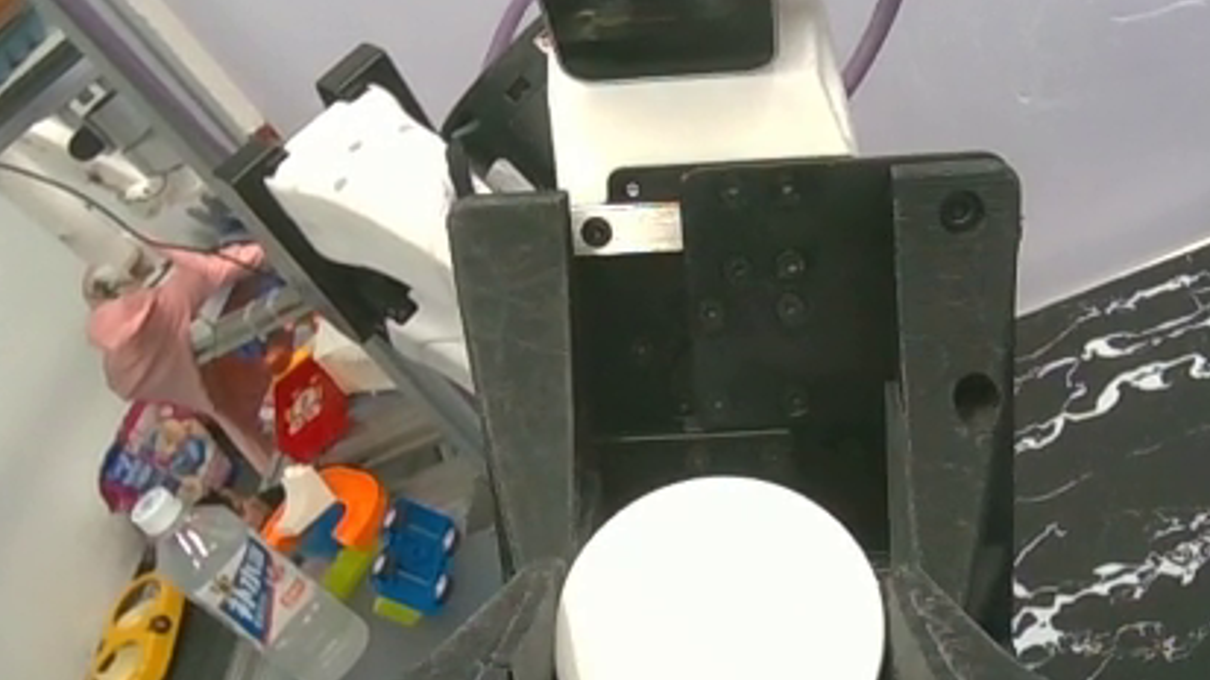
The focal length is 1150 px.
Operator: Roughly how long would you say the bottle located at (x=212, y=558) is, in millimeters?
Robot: around 199 millimeters
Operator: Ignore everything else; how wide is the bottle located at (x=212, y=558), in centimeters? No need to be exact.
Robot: around 6 centimeters
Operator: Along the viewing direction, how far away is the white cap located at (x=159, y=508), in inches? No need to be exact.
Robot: around 32 inches
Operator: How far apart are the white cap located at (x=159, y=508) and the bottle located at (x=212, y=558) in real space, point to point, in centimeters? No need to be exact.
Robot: around 5 centimeters
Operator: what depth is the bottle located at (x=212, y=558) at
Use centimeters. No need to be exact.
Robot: around 80 centimeters
